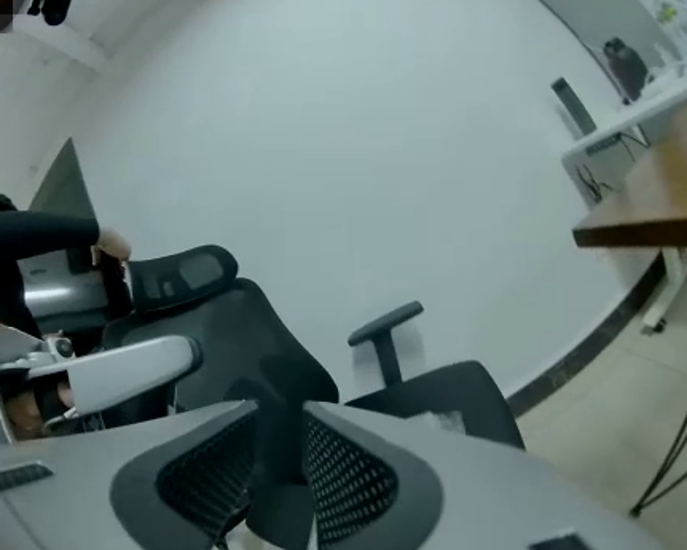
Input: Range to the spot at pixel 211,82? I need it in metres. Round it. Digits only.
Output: 0.76
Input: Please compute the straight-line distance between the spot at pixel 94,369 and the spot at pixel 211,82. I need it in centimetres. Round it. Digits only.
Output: 119
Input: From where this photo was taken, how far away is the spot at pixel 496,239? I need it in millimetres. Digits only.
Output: 760
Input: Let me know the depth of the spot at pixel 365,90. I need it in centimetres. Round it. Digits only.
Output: 74
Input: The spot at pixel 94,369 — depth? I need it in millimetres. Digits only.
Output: 81
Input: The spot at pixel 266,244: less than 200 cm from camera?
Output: yes
